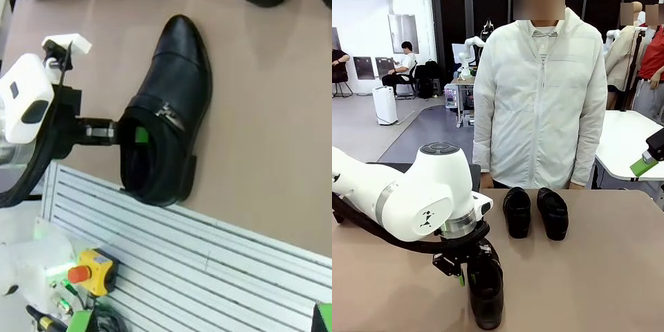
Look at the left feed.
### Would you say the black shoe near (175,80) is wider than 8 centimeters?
Yes.

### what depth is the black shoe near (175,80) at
51.4 centimeters.

